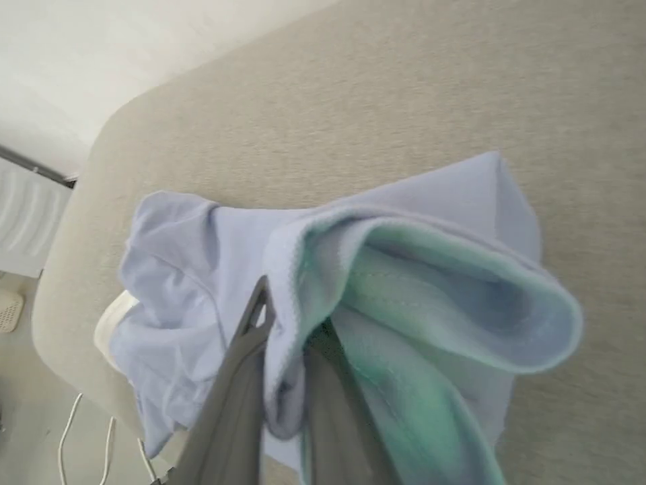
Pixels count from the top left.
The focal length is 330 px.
What distance separates the point at 381,171 from the point at 184,303? Use centimetres.
Just about 18.1 centimeters.
If you measured straight from the point at 211,267 to the point at 109,18 with a ruler, what would you get? Use centimetres.
I get 60.8 centimeters.
Please report how much more distance separates the camera from the point at 211,267 than from the point at 510,448. Use centimetres.
9.4 centimeters farther.
the point at 184,303 or the point at 12,184 nearer to camera
Looks like the point at 184,303.
How much farther off is the point at 109,18 than the point at 381,171? Use centimetres.
The point at 109,18 sits 31.8 centimeters further back.
i need the depth for the point at 303,50
Use centimetres.
34.5 centimeters from the camera.
